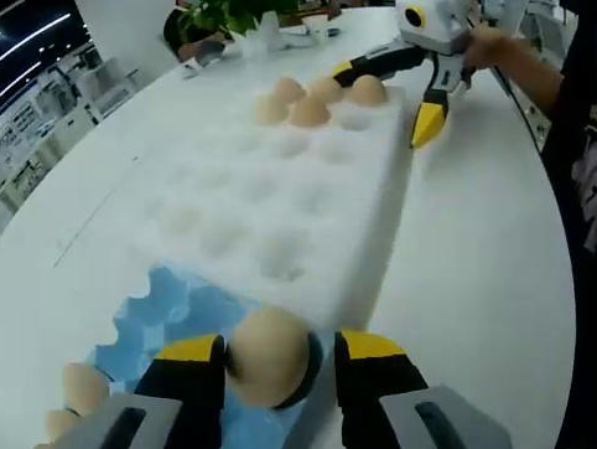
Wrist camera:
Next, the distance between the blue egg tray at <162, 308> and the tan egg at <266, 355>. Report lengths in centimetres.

about 11.0 centimetres

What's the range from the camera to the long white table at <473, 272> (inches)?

about 6.1 inches

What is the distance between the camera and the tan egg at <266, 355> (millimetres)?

about 98 millimetres

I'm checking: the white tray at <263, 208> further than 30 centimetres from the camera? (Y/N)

N

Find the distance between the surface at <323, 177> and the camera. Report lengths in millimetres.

about 200 millimetres

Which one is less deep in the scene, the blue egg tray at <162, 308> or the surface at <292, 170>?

the blue egg tray at <162, 308>

